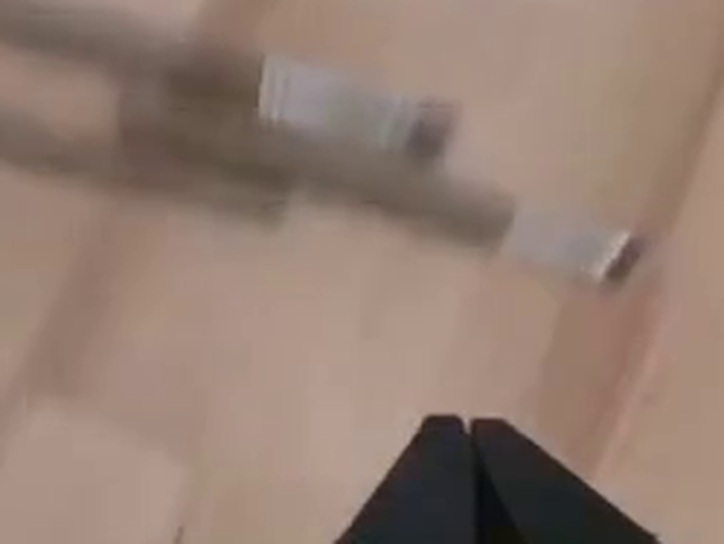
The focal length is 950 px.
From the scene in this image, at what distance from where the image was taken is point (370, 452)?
0.23 m

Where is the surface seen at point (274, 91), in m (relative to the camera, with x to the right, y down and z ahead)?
(-0.023, -0.046, 0.252)

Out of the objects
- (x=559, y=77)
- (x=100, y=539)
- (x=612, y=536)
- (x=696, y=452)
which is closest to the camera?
(x=612, y=536)

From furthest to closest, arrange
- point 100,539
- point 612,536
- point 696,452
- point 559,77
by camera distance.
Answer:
point 559,77
point 696,452
point 100,539
point 612,536

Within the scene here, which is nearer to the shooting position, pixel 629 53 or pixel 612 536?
pixel 612 536

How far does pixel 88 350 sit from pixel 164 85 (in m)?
0.07

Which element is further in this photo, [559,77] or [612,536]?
[559,77]

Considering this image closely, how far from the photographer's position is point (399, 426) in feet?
0.76

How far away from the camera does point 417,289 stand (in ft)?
0.80

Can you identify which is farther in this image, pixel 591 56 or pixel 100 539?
pixel 591 56

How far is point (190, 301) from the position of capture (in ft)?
0.77

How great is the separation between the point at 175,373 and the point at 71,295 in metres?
0.03

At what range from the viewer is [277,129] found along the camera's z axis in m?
0.25

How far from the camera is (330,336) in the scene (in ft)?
0.78

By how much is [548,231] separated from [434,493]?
0.18 meters

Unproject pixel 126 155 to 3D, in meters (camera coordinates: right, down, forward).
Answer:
(-0.059, -0.029, 0.242)

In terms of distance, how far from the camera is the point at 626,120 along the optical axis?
26.2cm

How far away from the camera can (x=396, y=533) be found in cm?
7.5

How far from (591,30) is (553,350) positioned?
3.64 inches

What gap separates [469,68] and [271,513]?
129 mm

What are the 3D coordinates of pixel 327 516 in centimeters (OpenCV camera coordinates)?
(-0.8, 6.0, 22.5)

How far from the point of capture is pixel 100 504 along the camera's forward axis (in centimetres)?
22.0

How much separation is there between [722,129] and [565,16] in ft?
0.18
